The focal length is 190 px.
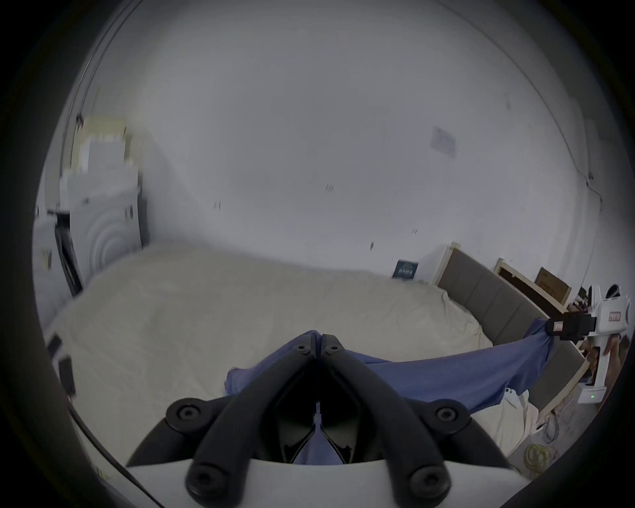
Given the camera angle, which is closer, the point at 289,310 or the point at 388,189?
the point at 289,310

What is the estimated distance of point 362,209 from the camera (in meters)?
1.05

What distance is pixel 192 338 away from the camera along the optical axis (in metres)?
0.46

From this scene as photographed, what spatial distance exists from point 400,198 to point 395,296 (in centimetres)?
58.0

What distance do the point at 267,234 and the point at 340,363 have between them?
1.06 metres

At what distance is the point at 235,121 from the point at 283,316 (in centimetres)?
104.2

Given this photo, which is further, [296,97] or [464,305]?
[464,305]

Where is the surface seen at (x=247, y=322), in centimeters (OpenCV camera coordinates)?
(-24.5, 23.4, 58.9)

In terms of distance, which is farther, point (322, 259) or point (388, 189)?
point (322, 259)

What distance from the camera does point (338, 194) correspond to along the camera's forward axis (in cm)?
101.4

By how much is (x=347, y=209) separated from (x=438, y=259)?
0.80 metres

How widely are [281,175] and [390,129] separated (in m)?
0.68

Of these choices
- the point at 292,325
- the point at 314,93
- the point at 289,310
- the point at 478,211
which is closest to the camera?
the point at 292,325

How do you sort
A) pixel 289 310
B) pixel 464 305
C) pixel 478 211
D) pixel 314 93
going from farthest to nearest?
1. pixel 478 211
2. pixel 464 305
3. pixel 314 93
4. pixel 289 310

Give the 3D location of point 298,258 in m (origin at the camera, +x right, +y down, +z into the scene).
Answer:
(-0.125, 0.025, 1.150)

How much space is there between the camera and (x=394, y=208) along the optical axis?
1056 mm

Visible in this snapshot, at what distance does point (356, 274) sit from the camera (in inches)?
43.60

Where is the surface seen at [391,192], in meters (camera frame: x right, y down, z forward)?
(0.429, -0.369, 1.017)

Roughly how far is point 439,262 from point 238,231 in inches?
55.60

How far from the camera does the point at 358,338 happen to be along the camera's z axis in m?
0.63

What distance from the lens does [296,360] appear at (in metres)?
0.08

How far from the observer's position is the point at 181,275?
27.83 inches

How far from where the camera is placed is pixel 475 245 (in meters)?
1.19
